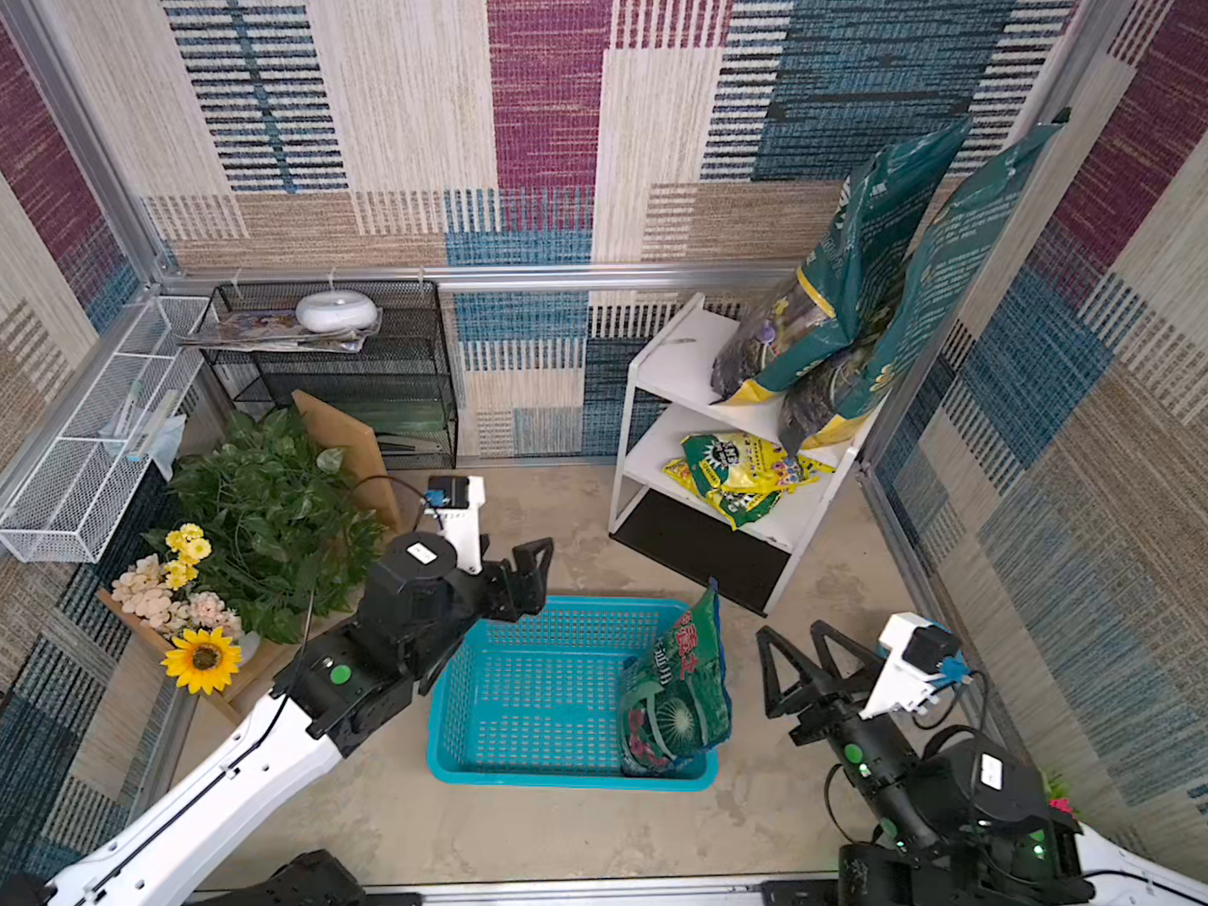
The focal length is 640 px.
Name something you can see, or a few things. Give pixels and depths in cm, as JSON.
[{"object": "green yellow fertilizer bag", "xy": [742, 477], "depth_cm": 89.8}, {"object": "black wire mesh rack", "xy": [398, 383], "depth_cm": 112.8}, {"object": "pale pink flower bouquet", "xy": [144, 590], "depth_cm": 75.8}, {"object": "white round device", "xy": [332, 310], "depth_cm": 90.4}, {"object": "green leafy artificial plant", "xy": [274, 511], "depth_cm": 82.7}, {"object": "small yellow flowers", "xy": [189, 543], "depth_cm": 71.3}]
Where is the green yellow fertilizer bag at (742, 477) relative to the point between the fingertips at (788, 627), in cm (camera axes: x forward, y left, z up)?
27.6, -4.2, 16.4
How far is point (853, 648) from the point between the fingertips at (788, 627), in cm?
6.1
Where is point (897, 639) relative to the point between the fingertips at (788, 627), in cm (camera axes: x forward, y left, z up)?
-9.8, -5.1, 0.6
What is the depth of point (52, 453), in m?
0.70
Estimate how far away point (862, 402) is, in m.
0.66
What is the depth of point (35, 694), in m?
0.73
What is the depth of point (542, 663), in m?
0.97
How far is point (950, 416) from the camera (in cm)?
103.0
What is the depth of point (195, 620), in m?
0.77
